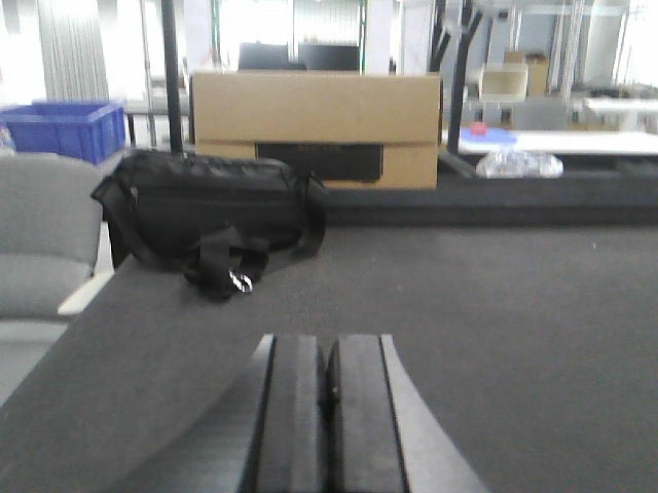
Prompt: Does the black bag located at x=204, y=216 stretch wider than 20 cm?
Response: yes

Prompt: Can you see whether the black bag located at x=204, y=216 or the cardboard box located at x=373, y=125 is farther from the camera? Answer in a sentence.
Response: Measured from the camera, the farther of the black bag located at x=204, y=216 and the cardboard box located at x=373, y=125 is the cardboard box.

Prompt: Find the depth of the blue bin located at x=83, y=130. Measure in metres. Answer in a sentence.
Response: The blue bin located at x=83, y=130 lies at roughly 1.398 m from the camera.

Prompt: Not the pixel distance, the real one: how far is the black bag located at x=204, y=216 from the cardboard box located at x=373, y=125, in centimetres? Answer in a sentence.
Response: As the crow flies, the black bag located at x=204, y=216 to the cardboard box located at x=373, y=125 is 35.3 cm.

